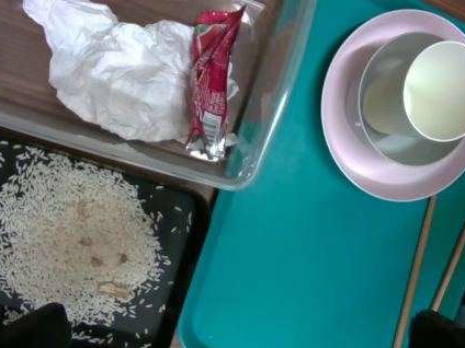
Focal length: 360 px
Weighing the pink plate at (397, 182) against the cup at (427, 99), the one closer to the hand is the cup.
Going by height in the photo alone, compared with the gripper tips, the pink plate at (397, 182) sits higher.
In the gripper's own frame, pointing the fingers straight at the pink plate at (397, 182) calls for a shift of 165 millimetres right and 80 millimetres down.
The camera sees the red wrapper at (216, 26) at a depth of 309 millimetres.
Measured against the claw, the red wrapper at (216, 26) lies left.
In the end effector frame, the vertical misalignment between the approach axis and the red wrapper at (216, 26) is 69 millimetres up.
